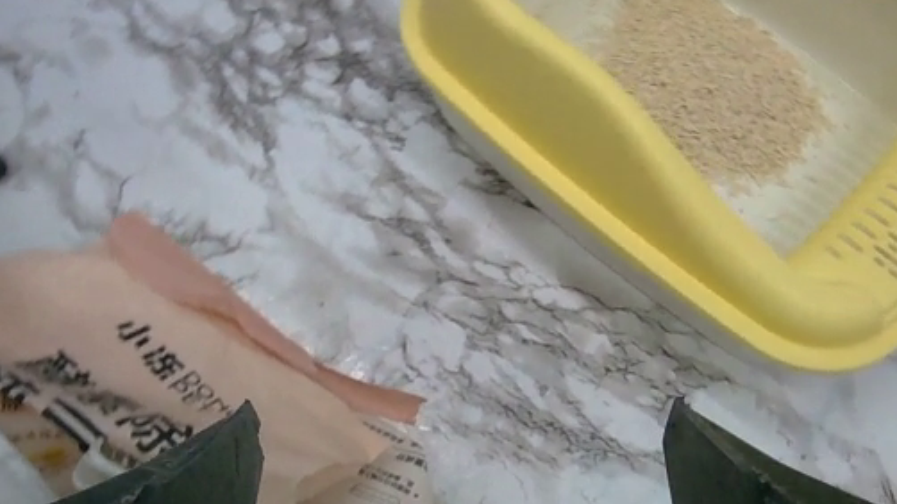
Depth-wise, along the approach, the litter box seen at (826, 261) lies in front of the fingers by 18.9 cm.
The litter box is positioned to the gripper's right.
